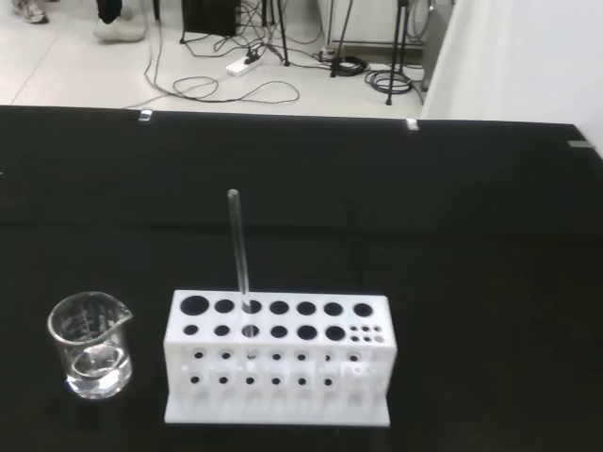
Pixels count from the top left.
Q: How far away does the white test tube rack at pixel (x=279, y=363) sit from the point where this was shot?
A: 58.4 centimetres.
Q: Looking at this photo, is pixel (x=448, y=169) or pixel (x=467, y=385) farther from where the picture was taken?
A: Pixel (x=448, y=169).
Q: distance from camera to pixel (x=290, y=199)?
A: 89.2 centimetres.
